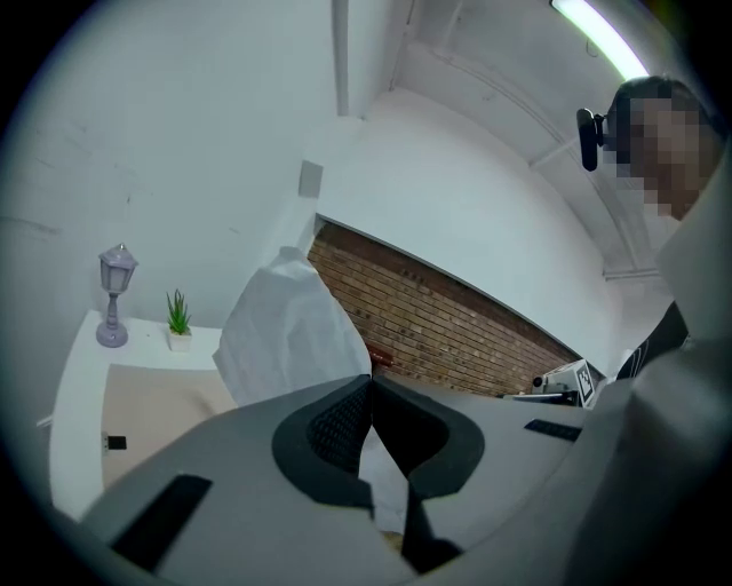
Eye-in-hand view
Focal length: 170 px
Seen from the camera, point 475,351 lies at a depth of 1271 millimeters.
In the comparison between point 439,291 and point 214,204, the closer to the camera is point 214,204.
Point 490,371 is at a depth of 1274 millimeters.
